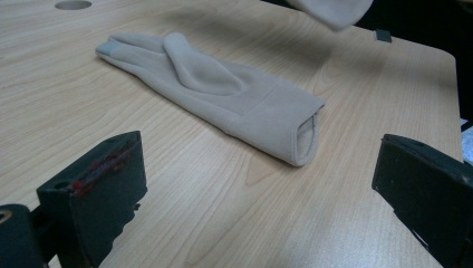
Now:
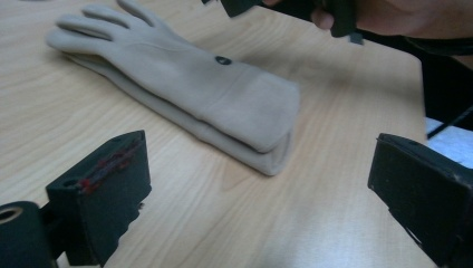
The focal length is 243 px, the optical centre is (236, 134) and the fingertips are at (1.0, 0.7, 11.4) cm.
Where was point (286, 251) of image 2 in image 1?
[309, 247]
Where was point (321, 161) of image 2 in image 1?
[347, 159]
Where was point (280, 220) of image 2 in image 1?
[304, 216]
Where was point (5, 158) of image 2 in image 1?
[49, 150]
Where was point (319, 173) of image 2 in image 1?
[344, 171]
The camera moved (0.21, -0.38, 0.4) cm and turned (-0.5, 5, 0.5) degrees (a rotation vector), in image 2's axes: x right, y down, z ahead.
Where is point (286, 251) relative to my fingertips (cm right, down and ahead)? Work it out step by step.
Same point in image 1: (309, 247)
Lens distortion: small
Without the rotation = (309, 247) rotated by (0.5, -5, -0.5) degrees = (287, 241)
Disparity in y = 241 - 251 = -10 px
Pixels from centre = 241 - 134 = 107 px
Depth = (focal length * move down - pixels from centre * move ahead) / disparity = (243 * (-0.38) - 107 * 0.4) / (-10) = (-92.34 - 42.8) / (-10) = -135.14 / (-10) = 13.5 cm
Right of the camera = (x - centre x) * depth / focal length = (286 - 236) * 13.5 / 243 = 2.8 cm
Down from the camera = (y - centre y) * depth / focal length = (251 - 134) * 13.5 / 243 = 6.5 cm
From the fingertips = (right, down, depth) - fingertips = (2.8, 6.5, 13.5) - (1.0, 0.7, 11.4) = (1.8, 5.8, 2.1) cm
Between the fingers? no
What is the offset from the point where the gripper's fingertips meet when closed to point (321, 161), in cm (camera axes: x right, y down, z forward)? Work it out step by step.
Same point in image 1: (347, 159)
Lens distortion: small
Without the rotation = (347, 159) rotated by (0.5, -5, -0.5) degrees = (322, 155)
Disparity in y = 155 - 161 = -6 px, too small to triangulate
Estimated depth ≈ 18.3 cm
Right of the camera = (x - centre x) * depth / focal length = (321 - 236) * 18.3 / 243 = 6.4 cm
Down from the camera = (y - centre y) * depth / focal length = (161 - 134) * 18.3 / 243 = 2.0 cm
From the fingertips = (right, down, depth) - fingertips = (6.4, 2.0, 18.3) - (1.0, 0.7, 11.4) = (5.4, 1.3, 6.9) cm
Between the fingers? no
